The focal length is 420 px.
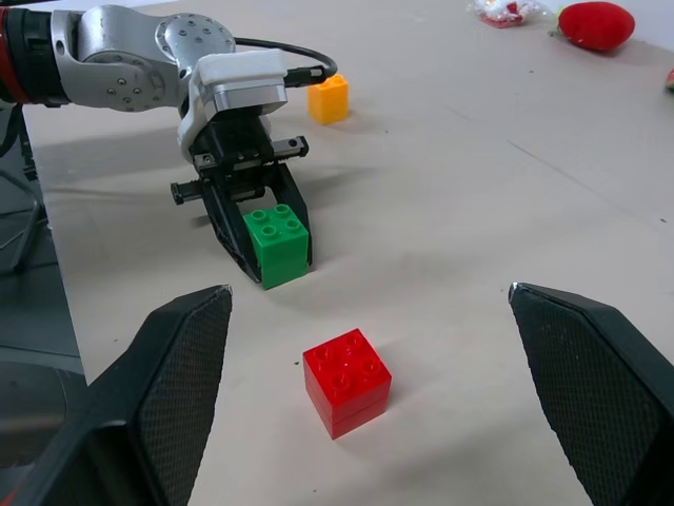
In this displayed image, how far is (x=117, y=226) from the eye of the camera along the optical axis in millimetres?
308

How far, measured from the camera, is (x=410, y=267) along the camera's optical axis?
0.280 m

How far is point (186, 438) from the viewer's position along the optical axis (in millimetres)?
71

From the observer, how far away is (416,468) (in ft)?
0.630

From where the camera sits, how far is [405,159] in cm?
37.4

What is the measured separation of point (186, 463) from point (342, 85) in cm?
38.2

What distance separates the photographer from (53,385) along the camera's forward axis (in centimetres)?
44.7

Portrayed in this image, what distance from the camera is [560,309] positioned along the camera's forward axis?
3.15 inches

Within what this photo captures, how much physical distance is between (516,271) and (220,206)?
0.647 feet

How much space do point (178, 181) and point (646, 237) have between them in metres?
0.361

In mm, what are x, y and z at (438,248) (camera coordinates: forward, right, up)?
(293, 74, 3)

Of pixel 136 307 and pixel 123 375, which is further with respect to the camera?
pixel 136 307

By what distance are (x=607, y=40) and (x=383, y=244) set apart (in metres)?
0.520

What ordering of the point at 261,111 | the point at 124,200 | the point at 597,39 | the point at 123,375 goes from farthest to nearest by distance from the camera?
the point at 597,39, the point at 124,200, the point at 261,111, the point at 123,375

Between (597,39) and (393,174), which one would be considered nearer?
(393,174)

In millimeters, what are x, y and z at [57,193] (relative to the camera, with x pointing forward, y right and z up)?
(333, -221, 47)

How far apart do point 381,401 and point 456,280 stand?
10.5cm

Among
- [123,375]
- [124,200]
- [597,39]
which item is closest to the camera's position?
[123,375]

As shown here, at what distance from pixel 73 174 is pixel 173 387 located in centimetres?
35.5

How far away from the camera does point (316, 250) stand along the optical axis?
29.2 centimetres

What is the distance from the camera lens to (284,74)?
231mm

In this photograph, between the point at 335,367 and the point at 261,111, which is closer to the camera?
the point at 335,367

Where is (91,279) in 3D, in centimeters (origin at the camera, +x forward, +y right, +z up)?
(27.0, -15.7, -1.8)
